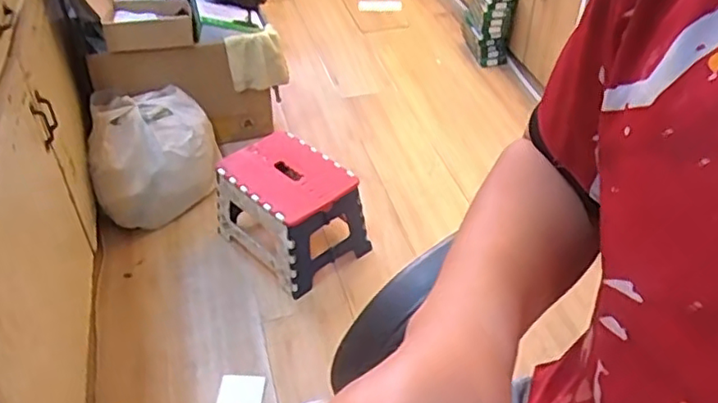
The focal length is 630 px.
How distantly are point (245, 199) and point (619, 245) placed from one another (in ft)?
3.687

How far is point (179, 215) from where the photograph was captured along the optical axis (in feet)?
5.158

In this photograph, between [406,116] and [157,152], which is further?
[406,116]

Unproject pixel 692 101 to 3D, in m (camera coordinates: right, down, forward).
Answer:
(0.133, -0.040, 0.254)

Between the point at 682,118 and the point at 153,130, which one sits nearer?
the point at 682,118

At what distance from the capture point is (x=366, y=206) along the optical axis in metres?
1.479

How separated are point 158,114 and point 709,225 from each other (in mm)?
1444

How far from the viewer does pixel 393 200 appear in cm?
156.8

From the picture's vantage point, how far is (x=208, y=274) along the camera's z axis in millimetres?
1436

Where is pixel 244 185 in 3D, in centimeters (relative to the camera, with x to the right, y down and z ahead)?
(-24.4, -3.4, 134.6)

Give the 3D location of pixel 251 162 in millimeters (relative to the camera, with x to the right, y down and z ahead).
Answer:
(-232, -84, 1355)

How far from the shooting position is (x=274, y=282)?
1.427m

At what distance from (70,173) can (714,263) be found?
129.4 centimetres

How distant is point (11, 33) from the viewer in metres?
1.105

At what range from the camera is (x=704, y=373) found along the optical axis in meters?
0.245

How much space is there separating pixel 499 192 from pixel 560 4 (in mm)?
1532

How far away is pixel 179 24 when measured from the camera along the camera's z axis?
158.6cm

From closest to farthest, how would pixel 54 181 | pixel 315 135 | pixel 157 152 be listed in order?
pixel 54 181 → pixel 157 152 → pixel 315 135

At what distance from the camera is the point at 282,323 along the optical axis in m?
1.307

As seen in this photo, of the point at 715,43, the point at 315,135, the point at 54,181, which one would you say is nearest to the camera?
the point at 715,43

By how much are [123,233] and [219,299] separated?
1.061 ft

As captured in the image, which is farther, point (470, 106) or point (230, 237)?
point (470, 106)

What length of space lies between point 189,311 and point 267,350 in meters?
0.210
